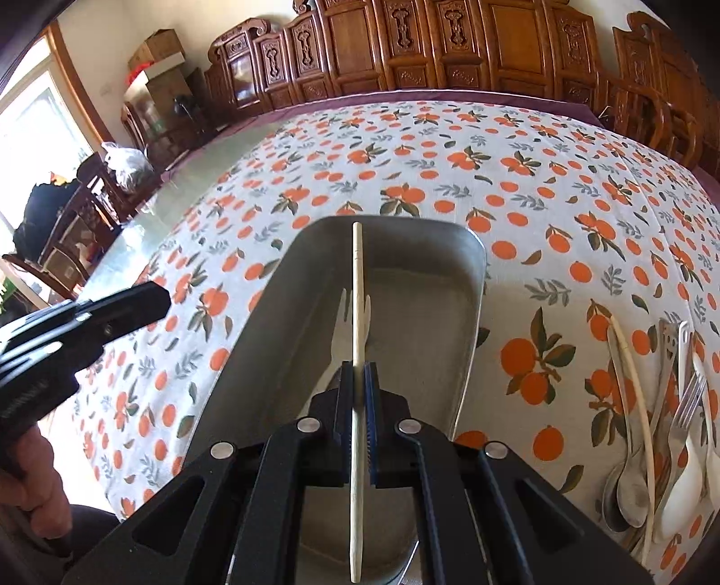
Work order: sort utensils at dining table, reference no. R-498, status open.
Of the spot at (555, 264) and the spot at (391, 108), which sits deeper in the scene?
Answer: spot at (391, 108)
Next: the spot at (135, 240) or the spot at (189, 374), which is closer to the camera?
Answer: spot at (189, 374)
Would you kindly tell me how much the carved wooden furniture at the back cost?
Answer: I'm afraid the photo can't tell me what it cost.
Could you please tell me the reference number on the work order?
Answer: R-498
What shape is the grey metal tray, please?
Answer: Rectangular with rounded corners
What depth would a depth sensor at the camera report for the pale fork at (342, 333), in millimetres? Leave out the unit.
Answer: 185
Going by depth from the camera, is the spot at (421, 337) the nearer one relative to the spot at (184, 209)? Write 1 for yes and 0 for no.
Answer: 1
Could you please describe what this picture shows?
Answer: A black gripper holds a thin, pale stick over a grey metal tray with a fork in it, on a table with a fruit-patterned cloth and more utensils to the right.
